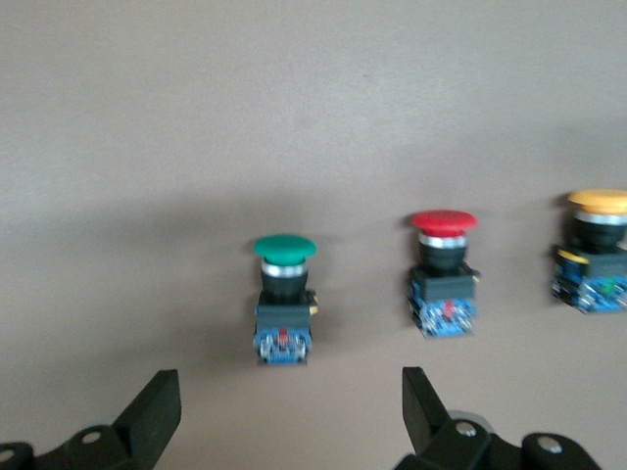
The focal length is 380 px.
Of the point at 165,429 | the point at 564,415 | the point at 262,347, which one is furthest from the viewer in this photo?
the point at 564,415

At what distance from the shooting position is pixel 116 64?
0.22 meters

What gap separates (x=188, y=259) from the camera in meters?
0.24

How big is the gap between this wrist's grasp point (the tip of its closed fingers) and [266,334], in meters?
0.06

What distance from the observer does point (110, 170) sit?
22.9cm

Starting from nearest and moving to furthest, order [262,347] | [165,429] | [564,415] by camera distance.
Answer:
[165,429] → [262,347] → [564,415]

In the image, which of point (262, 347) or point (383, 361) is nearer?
point (262, 347)

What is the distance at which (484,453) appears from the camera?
9.5cm

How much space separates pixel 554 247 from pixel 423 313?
110 millimetres

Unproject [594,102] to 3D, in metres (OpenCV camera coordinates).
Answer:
(0.179, -0.086, 0.241)

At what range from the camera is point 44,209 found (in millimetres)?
230

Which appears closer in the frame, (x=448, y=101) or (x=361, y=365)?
(x=448, y=101)

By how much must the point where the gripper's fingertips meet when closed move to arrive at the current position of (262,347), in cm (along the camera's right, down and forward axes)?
(-2.1, 0.6, 6.3)

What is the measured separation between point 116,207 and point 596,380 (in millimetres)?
362

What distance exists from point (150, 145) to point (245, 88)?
0.07 m

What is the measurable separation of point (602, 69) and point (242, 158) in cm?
23.3

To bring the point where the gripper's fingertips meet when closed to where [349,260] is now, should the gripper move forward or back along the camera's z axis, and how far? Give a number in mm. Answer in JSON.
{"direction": "forward", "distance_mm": 87}

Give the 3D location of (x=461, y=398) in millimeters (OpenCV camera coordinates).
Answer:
(108, 120, 279)

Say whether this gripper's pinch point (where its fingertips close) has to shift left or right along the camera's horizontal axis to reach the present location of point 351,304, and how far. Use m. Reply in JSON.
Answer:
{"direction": "right", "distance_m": 0.035}

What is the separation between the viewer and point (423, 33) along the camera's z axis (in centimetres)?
22.5

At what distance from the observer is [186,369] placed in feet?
0.85

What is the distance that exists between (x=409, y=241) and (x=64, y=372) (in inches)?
9.74

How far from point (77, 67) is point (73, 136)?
39 mm

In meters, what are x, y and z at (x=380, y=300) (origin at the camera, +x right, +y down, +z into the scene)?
(0.044, 0.043, 0.258)

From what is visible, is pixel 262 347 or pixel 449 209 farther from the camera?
pixel 449 209

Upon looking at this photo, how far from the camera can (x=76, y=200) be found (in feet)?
0.76

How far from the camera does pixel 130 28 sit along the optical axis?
0.700ft
